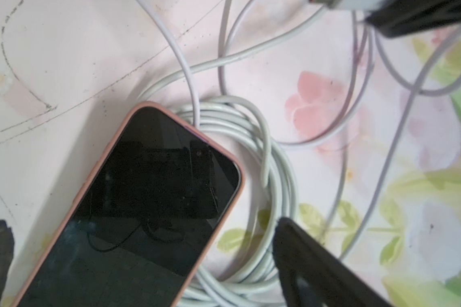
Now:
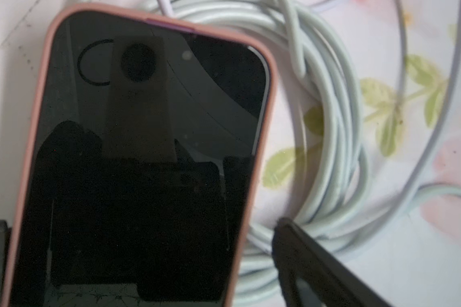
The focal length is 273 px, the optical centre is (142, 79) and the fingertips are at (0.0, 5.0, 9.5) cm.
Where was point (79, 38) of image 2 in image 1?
[145, 120]
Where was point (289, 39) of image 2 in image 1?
[263, 160]
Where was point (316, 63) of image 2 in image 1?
[274, 182]
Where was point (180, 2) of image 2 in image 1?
[205, 113]
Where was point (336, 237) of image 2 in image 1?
[252, 300]
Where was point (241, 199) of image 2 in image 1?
[200, 246]
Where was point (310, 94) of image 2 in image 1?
[266, 200]
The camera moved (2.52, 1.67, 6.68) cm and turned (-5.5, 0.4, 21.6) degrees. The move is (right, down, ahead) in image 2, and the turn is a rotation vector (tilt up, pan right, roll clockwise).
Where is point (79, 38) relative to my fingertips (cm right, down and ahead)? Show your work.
In image 1: (145, 120)
Lens distortion: small
Corrected for the turn = (145, 120) rotated by (5.5, -0.4, -21.6) degrees = (153, 91)
Shift in x = 153 - 79 = 74 px
Pixels from centre = 153 - 142 = 11 px
Depth = (focal length * move right - pixels from centre * move ahead) / shift = (273 * 2.52 - 11 * 6.68) / 74 = (687.96 - 73.48) / 74 = 614.48 / 74 = 8.3 cm
Right of the camera = (x - centre x) * depth / focal length = (79 - 142) * 8.3 / 273 = -1.9 cm
Down from the camera = (y - centre y) * depth / focal length = (38 - 79) * 8.3 / 273 = -1.2 cm
From the fingertips = (right, down, depth) - fingertips = (-1.9, -1.2, 8.3) - (0.0, 5.0, 9.5) = (-1.9, -6.2, -1.2) cm
Between the fingers? no
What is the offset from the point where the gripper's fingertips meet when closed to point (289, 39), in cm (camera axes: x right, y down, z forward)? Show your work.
In image 1: (263, 160)
Lens distortion: small, but non-square pixels can throw off triangulation
Depth: about 11.1 cm
Right of the camera = (x - centre x) * depth / focal length = (289 - 142) * 11.1 / 273 = 6.0 cm
Down from the camera = (y - centre y) * depth / focal length = (39 - 79) * 11.1 / 273 = -1.6 cm
From the fingertips = (right, down, depth) - fingertips = (6.0, -1.6, 11.1) - (0.0, 5.0, 9.5) = (6.0, -6.6, 1.6) cm
Between the fingers? no
